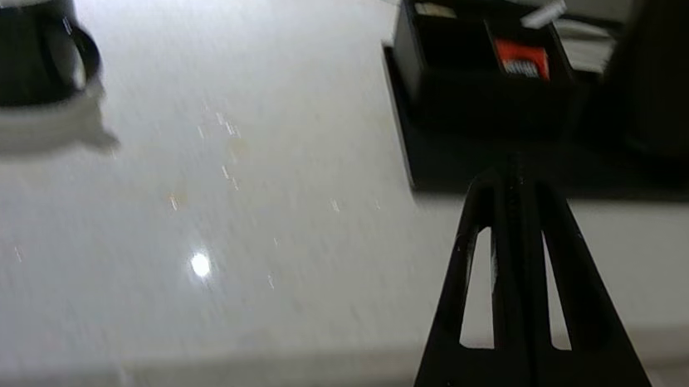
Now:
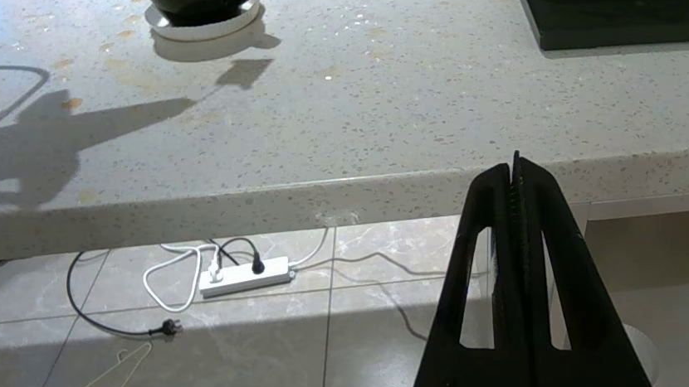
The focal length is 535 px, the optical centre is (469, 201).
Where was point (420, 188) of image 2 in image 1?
[271, 369]
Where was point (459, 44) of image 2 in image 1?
[329, 175]
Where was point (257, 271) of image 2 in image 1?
hidden
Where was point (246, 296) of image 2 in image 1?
hidden
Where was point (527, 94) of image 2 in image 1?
[395, 250]
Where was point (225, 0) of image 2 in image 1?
[52, 83]
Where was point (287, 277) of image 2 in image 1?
hidden
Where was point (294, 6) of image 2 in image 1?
[143, 94]
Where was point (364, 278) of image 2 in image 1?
hidden
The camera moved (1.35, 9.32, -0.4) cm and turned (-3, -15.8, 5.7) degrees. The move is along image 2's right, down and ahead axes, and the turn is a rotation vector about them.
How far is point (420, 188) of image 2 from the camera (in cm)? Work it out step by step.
Match in image 1: (271, 369)
Lens distortion: small
Corrected for the turn = (271, 369) rotated by (3, 15.8, -5.7) degrees = (443, 341)
Shift in y = 341 - 188 = 153 px
Pixels from centre = 341 - 201 = 140 px
Depth = (focal length · move down - pixels from centre · move ahead) / shift = (535 · 9.32 - 140 · (-0.4)) / 153 = (4986.2 - (-56)) / 153 = 5042.2 / 153 = 33.0 cm
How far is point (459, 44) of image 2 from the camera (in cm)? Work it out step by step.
Match in image 1: (329, 175)
Lens distortion: small
Corrected for the turn = (329, 175) rotated by (3, 15.8, -5.7) degrees = (476, 154)
Shift in y = 154 - 44 = 110 px
Pixels from centre = 154 - 201 = -47 px
Depth = (focal length · move down - pixels from centre · move ahead) / shift = (535 · 9.32 - (-47) · (-0.4)) / 110 = (4986.2 - 18.8) / 110 = 4967.4 / 110 = 45.2 cm
